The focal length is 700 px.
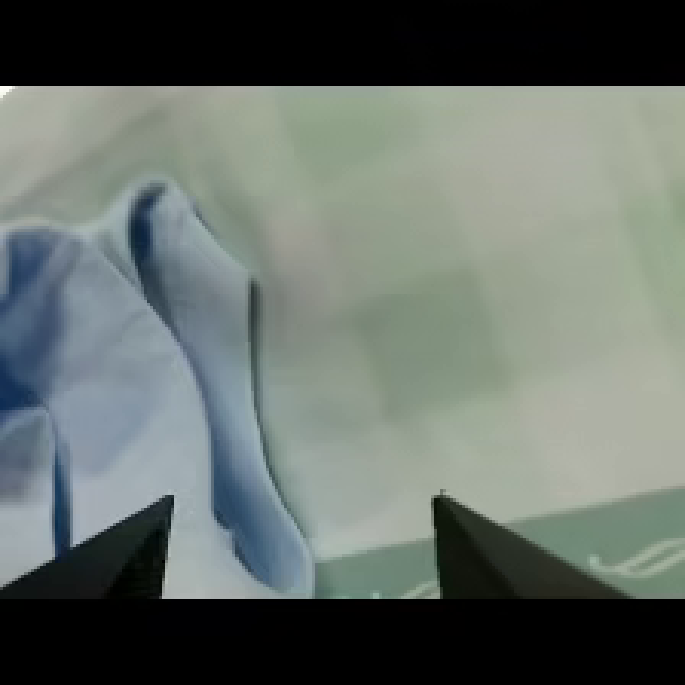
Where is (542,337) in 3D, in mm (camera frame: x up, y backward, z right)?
(12, -201, 70)

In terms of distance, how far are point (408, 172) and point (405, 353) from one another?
5.5cm

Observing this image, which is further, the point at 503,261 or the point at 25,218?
the point at 25,218

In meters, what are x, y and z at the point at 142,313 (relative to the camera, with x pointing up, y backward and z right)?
(0.025, -0.262, -0.058)

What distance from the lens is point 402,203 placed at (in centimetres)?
21.2

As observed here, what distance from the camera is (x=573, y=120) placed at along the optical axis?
0.618 ft

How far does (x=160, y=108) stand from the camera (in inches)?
9.68

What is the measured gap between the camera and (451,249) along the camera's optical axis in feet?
0.682

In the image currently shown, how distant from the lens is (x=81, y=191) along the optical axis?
0.877 ft

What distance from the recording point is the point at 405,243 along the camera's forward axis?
0.701ft

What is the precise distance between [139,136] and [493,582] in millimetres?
192

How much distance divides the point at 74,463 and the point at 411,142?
0.607 feet

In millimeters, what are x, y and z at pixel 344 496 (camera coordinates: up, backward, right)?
(-40, -238, 16)

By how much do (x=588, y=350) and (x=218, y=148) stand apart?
136 millimetres

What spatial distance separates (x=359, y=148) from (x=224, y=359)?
8.6 centimetres

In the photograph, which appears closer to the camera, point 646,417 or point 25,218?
point 646,417

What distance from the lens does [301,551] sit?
25.1cm

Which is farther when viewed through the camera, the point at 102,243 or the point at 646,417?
the point at 102,243

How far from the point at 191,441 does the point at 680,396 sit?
0.161 metres

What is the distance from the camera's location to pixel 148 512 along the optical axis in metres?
0.179

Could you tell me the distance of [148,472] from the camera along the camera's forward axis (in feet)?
0.905
